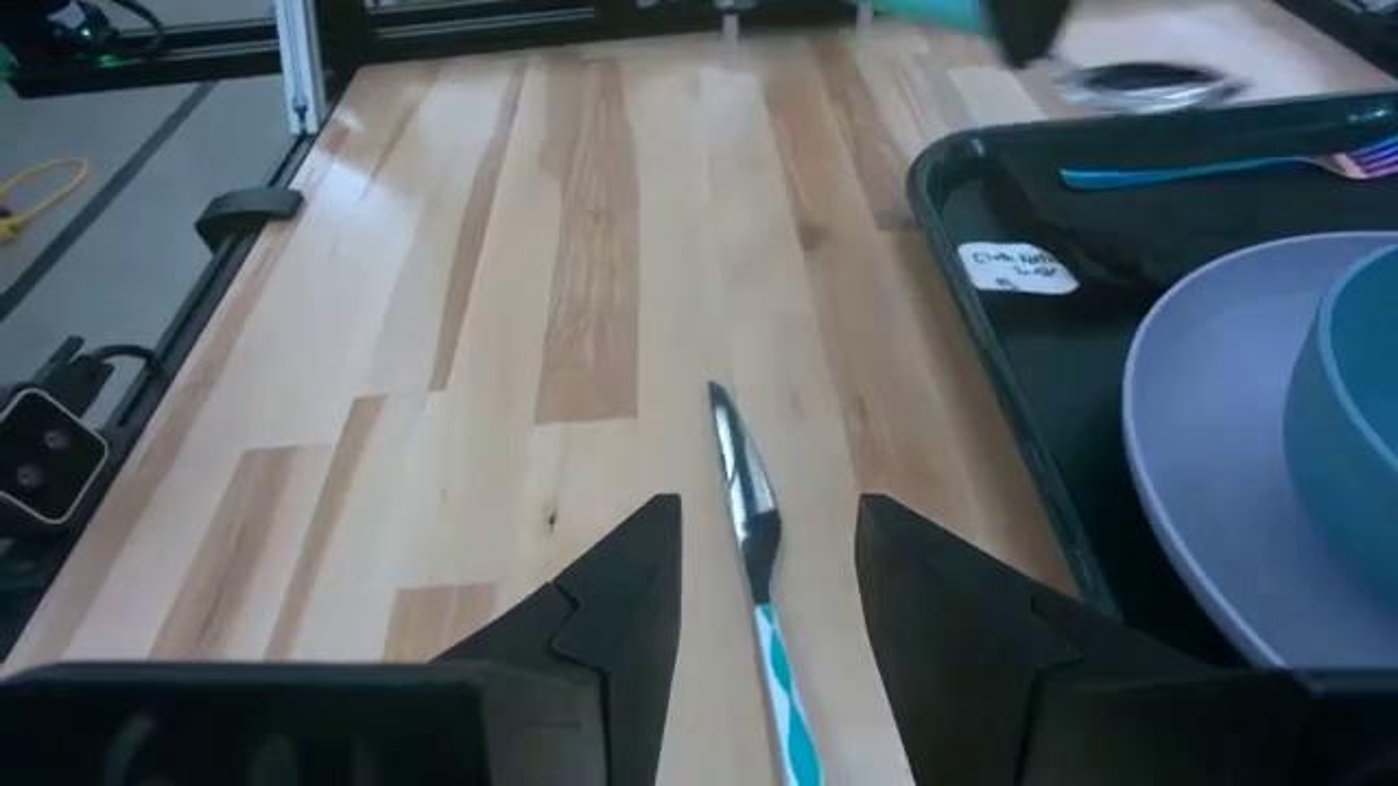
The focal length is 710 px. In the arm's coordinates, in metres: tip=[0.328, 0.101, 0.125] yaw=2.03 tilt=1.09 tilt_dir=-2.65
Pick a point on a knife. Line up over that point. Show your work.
Knife: at (750, 498)
Going straight down, the gripper lands at: (761, 767)
Error right in the picture ≈ 0.001 m
Error up in the picture ≈ 0.094 m
Picture right, in the arm's axes = (cos(yaw), sin(yaw)) = (cos(2.03), sin(2.03)) = (-0.443, 0.896)
Picture up, in the arm's axes = (-sin(yaw), cos(yaw)) = (-0.896, -0.443)
Move = error right × picture right + error up × picture up = 0.001 × (-0.443, 0.896) + 0.094 × (-0.896, -0.443) = (-0.085, -0.041) m
Goal = tip + move = (0.328, 0.101) + (-0.085, -0.041) = (0.243, 0.060) m
Length of the move = √((-0.085)² + (-0.041)²) = 0.094 m
Already lined up (within 0.02 m)? 0.094 ≥ 0.02, so no
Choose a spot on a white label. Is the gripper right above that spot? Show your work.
White label: at (1008, 265)
Going straight down, the gripper lands at: (761, 767)
Error right in the picture ≈ 0.127 m
Error up in the picture ≈ 0.209 m
Picture right, in the arm's axes = (cos(yaw), sin(yaw)) = (cos(2.03), sin(2.03)) = (-0.443, 0.896)
Picture up, in the arm's axes = (-sin(yaw), cos(yaw)) = (-0.896, -0.443)
Move = error right × picture right + error up × picture up = 0.127 × (-0.443, 0.896) + 0.209 × (-0.896, -0.443) = (-0.244, 0.021) m
Goal = tip + move = (0.328, 0.101) + (-0.244, 0.021) = (0.084, 0.122) m
Length of the move = √((-0.244)² + 0.021²) = 0.245 m
Lined up (within 0.02 m)? 0.245 ≥ 0.02, so no
